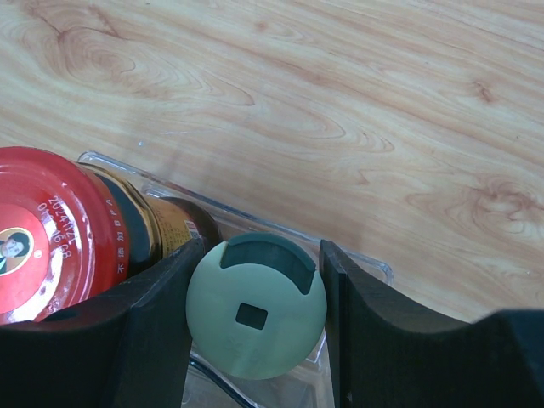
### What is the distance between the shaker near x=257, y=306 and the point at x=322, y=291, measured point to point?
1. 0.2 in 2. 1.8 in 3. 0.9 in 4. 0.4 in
3

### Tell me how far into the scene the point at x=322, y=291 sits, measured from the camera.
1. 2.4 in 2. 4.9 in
2

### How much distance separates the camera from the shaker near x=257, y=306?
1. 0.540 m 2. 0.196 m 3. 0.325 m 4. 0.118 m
4

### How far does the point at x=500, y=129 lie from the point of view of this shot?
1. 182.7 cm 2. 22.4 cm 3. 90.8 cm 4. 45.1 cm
2

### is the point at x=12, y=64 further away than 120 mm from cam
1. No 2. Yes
2

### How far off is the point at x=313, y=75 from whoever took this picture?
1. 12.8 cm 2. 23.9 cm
2

